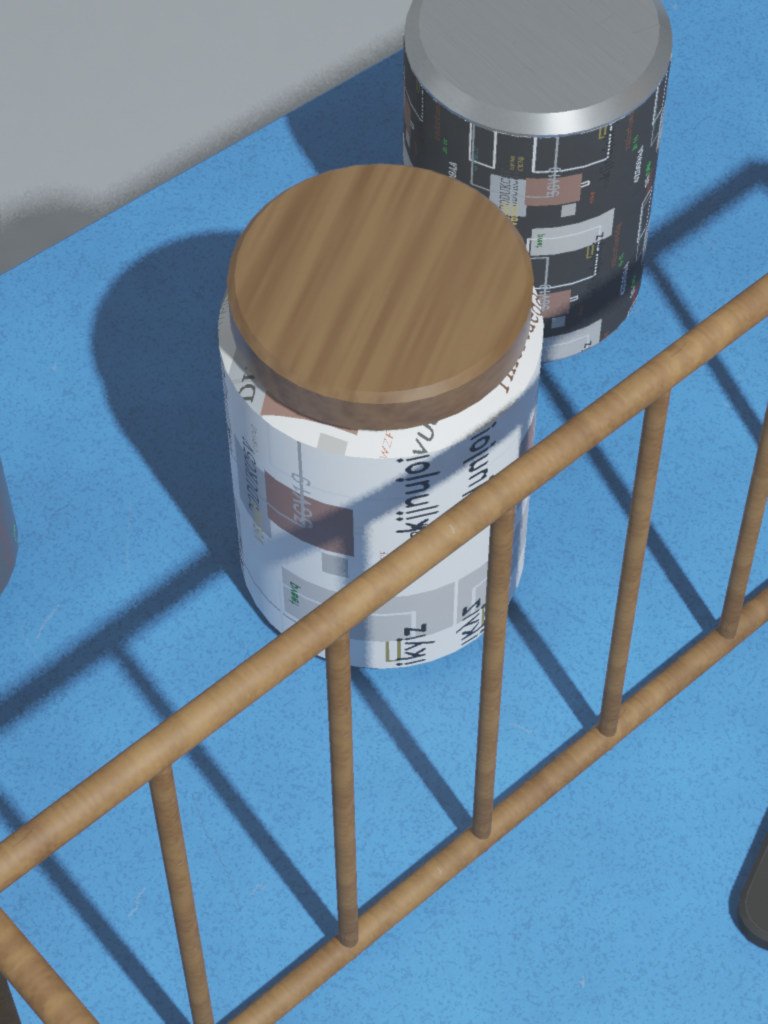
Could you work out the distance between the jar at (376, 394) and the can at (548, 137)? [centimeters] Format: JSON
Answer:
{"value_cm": 11.4}
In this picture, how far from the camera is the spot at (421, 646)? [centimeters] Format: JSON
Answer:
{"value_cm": 66.9}
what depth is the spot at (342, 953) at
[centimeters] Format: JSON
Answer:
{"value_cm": 62.7}
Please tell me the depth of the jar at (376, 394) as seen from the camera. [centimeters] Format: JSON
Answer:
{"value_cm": 57.6}
